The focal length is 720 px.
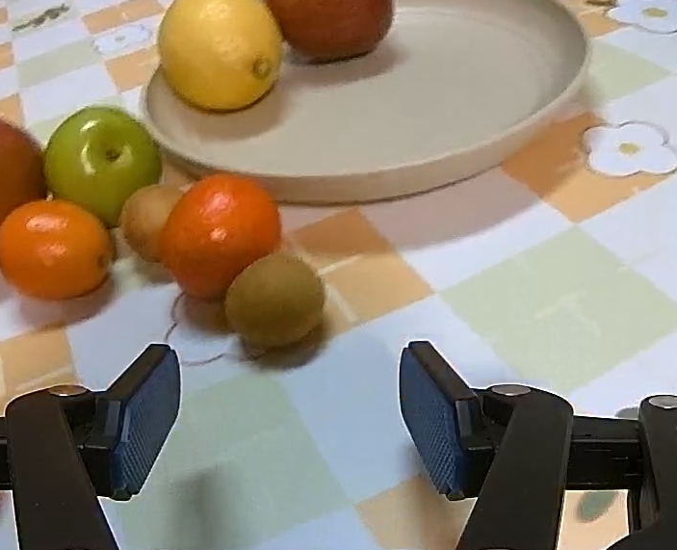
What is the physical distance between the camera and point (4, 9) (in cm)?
54.1

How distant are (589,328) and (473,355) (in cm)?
3.5

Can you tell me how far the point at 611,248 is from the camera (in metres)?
0.22

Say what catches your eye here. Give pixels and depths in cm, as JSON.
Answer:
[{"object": "orange tangerine", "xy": [53, 248], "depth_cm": 22.6}, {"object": "beige plate", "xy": [477, 114], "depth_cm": 28.8}, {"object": "small brown fruit", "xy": [151, 222], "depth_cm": 23.6}, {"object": "yellow lemon", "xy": [219, 46], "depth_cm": 28.7}, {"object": "green apple", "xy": [103, 162], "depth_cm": 24.7}]

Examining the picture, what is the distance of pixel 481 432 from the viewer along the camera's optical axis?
0.333 feet

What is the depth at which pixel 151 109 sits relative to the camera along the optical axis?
288 mm

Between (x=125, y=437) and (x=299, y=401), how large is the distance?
98 millimetres

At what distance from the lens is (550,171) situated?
256 mm

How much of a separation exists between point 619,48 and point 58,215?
26.8 cm

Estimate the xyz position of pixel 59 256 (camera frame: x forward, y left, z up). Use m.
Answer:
(0.227, 0.092, 0.005)

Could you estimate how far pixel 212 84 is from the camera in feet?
0.96

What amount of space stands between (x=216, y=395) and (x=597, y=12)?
0.972 ft

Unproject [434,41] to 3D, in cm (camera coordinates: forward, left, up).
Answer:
(33.8, -4.8, 11.3)

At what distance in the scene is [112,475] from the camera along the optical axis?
99mm

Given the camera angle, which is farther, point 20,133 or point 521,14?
point 521,14

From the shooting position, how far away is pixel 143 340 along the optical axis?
225 millimetres

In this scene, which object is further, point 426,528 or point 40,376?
point 40,376

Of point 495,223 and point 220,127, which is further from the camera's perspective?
point 220,127
